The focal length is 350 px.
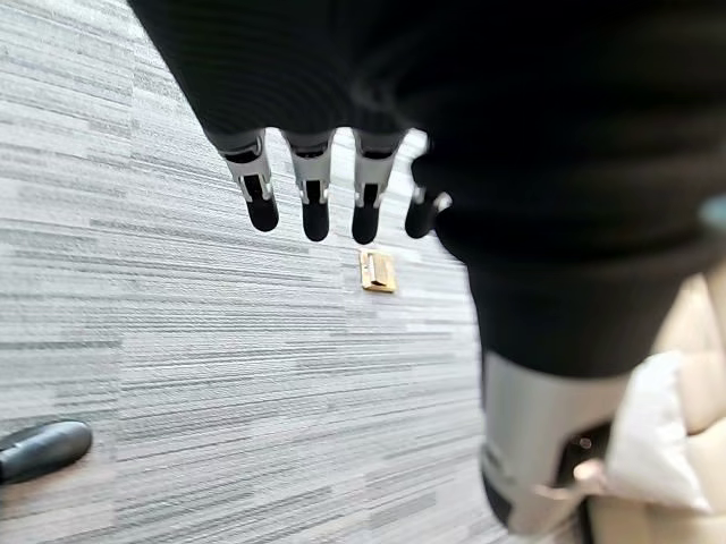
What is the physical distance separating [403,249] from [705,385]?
102.6 cm

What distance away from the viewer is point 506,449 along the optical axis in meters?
0.067

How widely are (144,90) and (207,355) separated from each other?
1.556ft

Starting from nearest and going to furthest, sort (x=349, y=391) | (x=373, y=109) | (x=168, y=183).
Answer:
(x=373, y=109)
(x=168, y=183)
(x=349, y=391)

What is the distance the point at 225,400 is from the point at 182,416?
0.068 metres

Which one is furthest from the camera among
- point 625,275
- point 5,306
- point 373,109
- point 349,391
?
point 349,391

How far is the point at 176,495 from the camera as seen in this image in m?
0.552

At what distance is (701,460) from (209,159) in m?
1.480

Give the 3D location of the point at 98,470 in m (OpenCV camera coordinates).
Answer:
(-0.385, 0.252, 0.502)

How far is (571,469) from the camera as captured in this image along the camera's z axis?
0.062 meters

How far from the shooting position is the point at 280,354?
2.276ft

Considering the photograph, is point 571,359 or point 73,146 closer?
point 571,359

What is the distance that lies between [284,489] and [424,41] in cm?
73.4

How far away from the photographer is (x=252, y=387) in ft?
2.135

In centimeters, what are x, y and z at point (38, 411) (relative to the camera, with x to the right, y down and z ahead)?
(-45.0, 16.2, 47.8)

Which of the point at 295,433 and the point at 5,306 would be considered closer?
the point at 5,306

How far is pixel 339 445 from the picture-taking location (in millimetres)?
730

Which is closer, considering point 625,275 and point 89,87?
point 625,275

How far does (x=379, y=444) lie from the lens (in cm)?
78.6

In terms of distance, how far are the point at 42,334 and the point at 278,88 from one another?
24.06 inches

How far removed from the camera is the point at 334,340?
0.770m

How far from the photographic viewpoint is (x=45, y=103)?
1.783 feet

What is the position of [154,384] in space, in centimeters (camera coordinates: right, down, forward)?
(-34.0, 14.5, 56.1)
